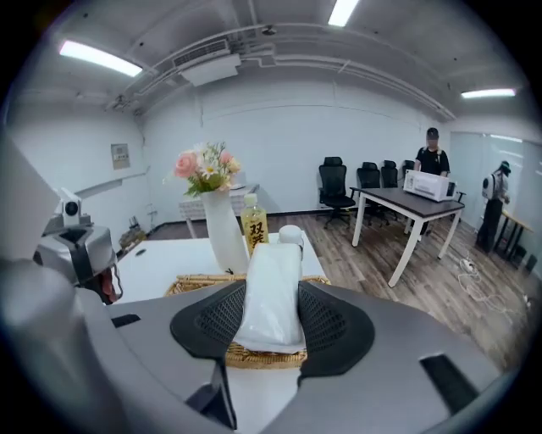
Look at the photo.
Operator: Let me know whether point (338, 236) is farther from the camera than 2 feet. Yes or no?
Robot: Yes
Operator: Let me know whether the yellow bottle @ (254, 225) is farther from the camera than 0.57 feet. Yes or no?
Robot: Yes
Operator: Let me know whether the smooth white vase @ (222, 230) is farther from the camera than 0.4 feet. Yes or no?
Robot: Yes
Operator: Let me know whether point (314, 103) is farther from the camera than 10 feet. Yes or no?
Robot: No
Operator: Let me know whether point (379, 262) is farther from the camera than 1.7 feet. Yes or no?
Robot: Yes
Operator: Let me know whether point (226, 205) is farther from the camera than 0.46 feet. Yes or no?
Robot: Yes
Operator: Can you tell how far point (290, 118) is from the camera? No need to be exact. Write numbers in words.
Robot: Six feet
Operator: I want to know how far point (177, 153) is from the camera. No need to be exact. Write numbers in words.
Robot: Seven feet
